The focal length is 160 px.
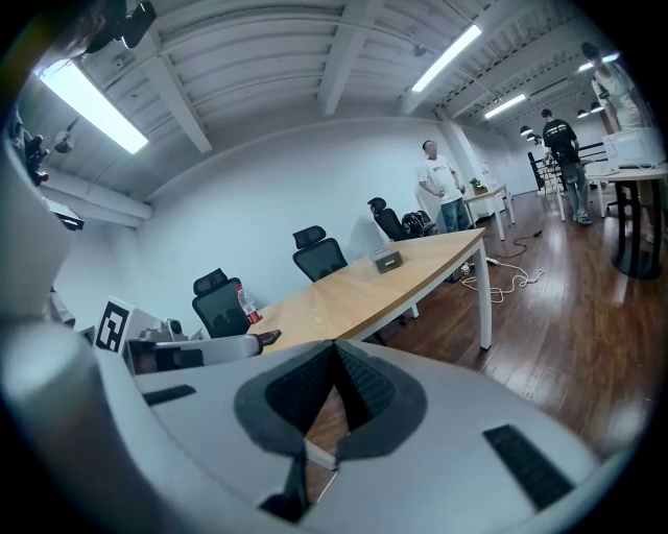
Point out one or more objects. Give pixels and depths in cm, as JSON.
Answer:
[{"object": "box", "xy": [388, 259], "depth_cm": 67.2}]

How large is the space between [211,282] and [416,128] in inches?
167.39

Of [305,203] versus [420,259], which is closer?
[420,259]

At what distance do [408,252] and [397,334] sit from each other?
2.845 ft

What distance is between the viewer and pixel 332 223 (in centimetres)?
201.1

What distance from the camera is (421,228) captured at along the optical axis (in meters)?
1.739

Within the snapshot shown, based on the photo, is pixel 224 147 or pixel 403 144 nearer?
pixel 224 147

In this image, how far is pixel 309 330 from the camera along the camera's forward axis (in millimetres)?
486

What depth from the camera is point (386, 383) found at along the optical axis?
6.4 centimetres

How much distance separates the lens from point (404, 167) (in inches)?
91.11

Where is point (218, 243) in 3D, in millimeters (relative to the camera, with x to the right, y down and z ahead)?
(-1380, -243, 1634)

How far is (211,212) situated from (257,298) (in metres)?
1.208

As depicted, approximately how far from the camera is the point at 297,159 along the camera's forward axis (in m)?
1.841

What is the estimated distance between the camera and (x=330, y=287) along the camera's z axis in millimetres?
866

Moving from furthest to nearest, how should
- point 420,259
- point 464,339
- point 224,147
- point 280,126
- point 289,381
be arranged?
1. point 280,126
2. point 224,147
3. point 464,339
4. point 420,259
5. point 289,381

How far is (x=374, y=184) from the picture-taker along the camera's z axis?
2.165m

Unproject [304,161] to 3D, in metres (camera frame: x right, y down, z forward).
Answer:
(-0.397, -1.371, 1.867)

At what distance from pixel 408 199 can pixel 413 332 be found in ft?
6.748
